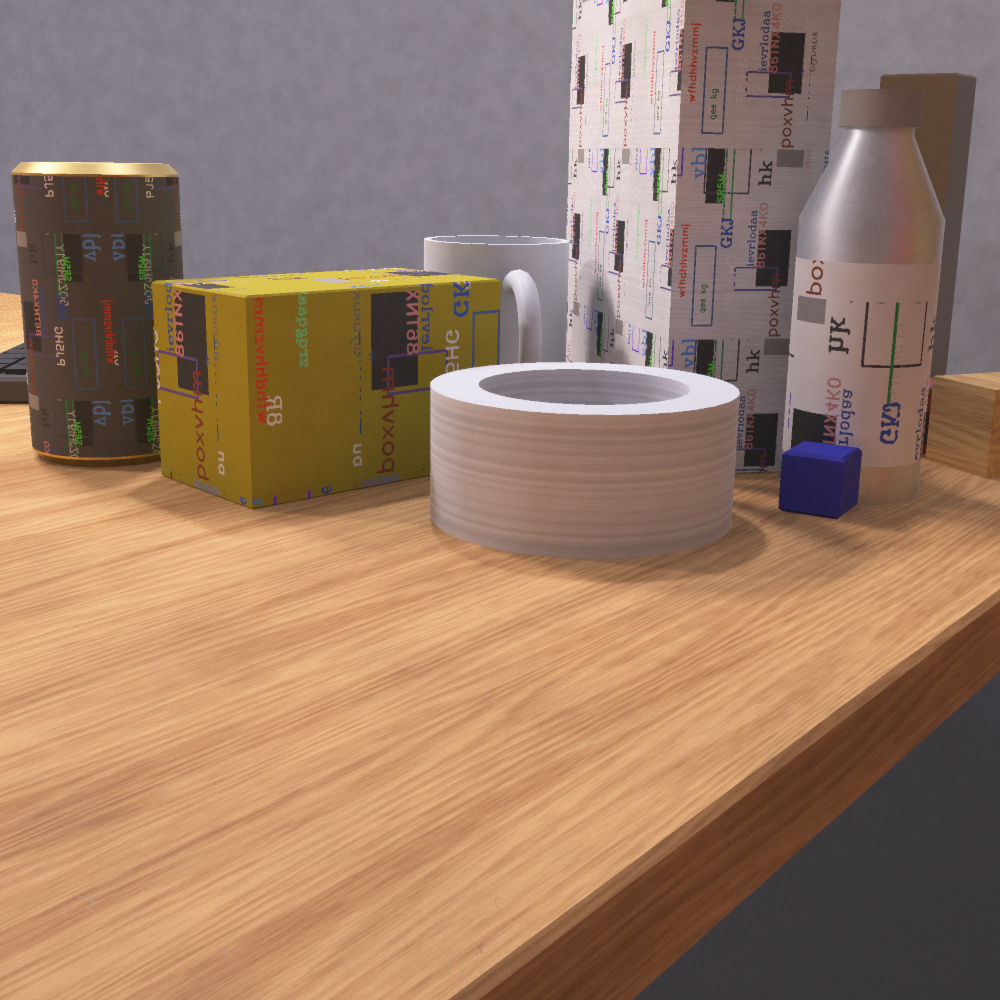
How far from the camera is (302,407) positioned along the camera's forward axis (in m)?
0.48

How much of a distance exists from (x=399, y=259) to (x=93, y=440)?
3.84 m

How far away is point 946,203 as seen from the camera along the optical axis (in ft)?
8.13

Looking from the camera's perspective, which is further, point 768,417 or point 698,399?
point 768,417

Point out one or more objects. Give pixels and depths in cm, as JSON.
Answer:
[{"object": "block", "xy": [820, 479], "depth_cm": 47.9}]

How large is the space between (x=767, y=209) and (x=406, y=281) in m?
0.15

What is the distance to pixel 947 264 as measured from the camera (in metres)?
2.54

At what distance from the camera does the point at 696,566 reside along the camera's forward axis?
1.383 feet

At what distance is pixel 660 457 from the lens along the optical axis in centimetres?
42.4

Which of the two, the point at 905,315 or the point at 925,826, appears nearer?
the point at 905,315

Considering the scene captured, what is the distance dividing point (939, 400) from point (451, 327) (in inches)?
8.55

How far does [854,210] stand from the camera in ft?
1.57

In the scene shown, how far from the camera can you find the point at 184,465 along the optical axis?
51.2 centimetres

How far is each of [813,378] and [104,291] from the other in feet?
0.92

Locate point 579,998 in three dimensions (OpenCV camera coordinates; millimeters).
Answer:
(14, 89, 232)

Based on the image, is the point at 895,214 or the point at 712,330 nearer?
the point at 895,214

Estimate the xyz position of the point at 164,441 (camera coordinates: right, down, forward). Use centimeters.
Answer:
(-13.4, -2.3, 52.1)

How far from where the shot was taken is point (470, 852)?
0.24m
